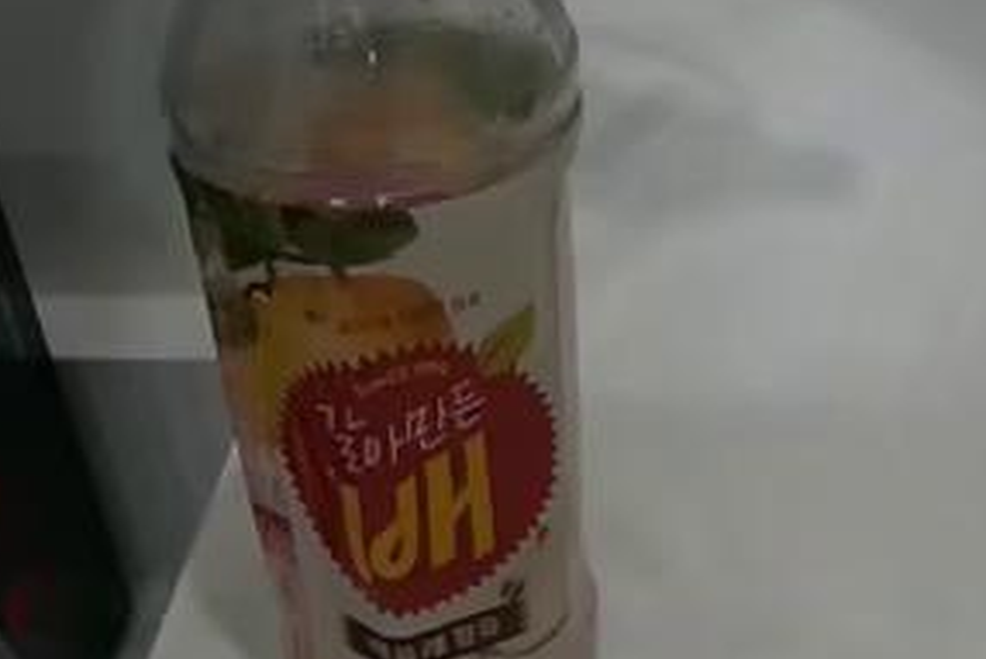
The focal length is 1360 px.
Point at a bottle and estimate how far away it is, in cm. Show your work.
Position in the image: (370, 125)
Opposite edges: (191, 219), (564, 206)
Span in the image = sqrt((564 - 191)^2 + (219 - 206)^2) = 373 px
Actual span: about 5.7 cm
Depth = focal length * actual span / span in the image = 1360 * 5.7 / 373 = 20.8 cm
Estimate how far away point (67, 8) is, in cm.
110.3
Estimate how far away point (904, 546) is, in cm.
33.3
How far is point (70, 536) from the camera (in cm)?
126.8
